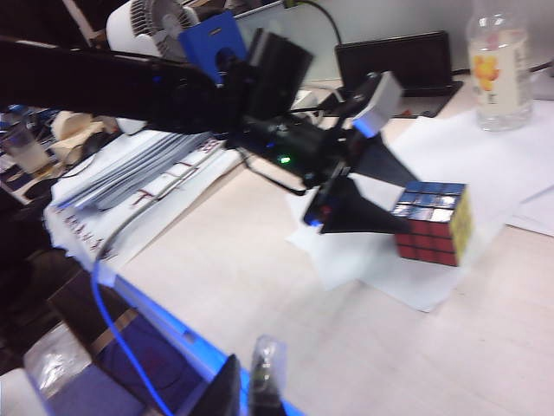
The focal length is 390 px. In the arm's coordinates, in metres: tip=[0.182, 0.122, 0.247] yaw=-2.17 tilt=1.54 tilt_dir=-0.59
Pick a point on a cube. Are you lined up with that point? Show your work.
Cube: pixel (407, 207)
Spot straight below the gripper: below the picture
Offset right in the picture ≈ 0.072 m
Offset up in the picture ≈ 0.261 m
Picture right, in the arm's axes = (cos(yaw), sin(yaw)) = (cos(-2.17), sin(-2.17)) = (-0.564, -0.826)
Picture up, in the arm's axes = (-sin(yaw), cos(yaw)) = (0.826, -0.564)
Move = offset right × picture right + offset up × picture up = 0.072 × (-0.564, -0.826) + 0.261 × (0.826, -0.564) = (0.175, -0.207) m
Target = tip + move = (0.182, 0.122) + (0.175, -0.207) = (0.357, -0.085) m
Distance to move = √(0.175² + (-0.207)²) = 0.271 m
Lined up (within 0.02 m)? 0.271 ≥ 0.02, so no
